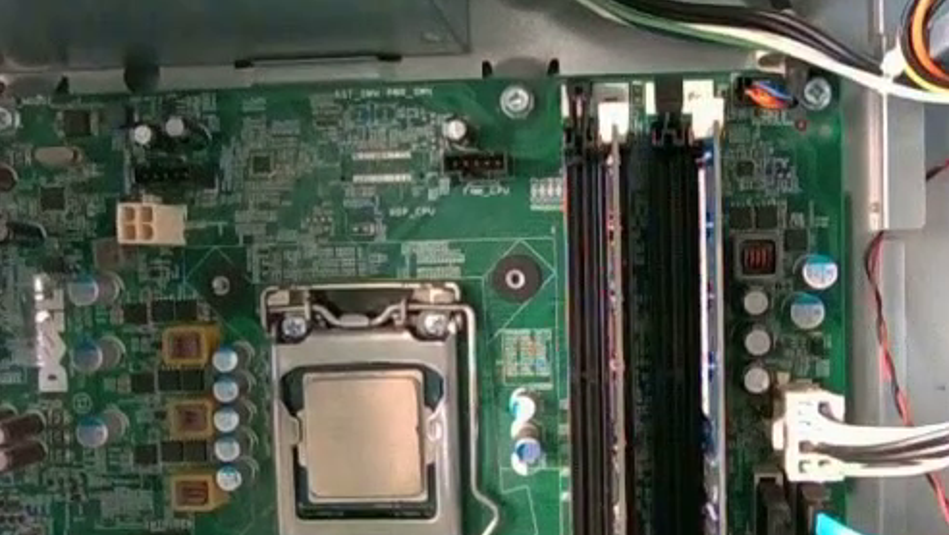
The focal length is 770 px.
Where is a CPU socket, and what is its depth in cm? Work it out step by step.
Location: (371, 358)
Opposite edges: (274, 427), (475, 424)
Apparent span = √((475 − 274)² + (427 − 424)²) = 201 px
Physical span ≈ 4.9 cm
Distance = focal length × physical span ÷ apparent span = 770 × 4.9 ÷ 201 = 18.8 cm
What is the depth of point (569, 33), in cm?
19.7
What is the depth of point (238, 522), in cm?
19.5
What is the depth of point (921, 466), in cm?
14.5
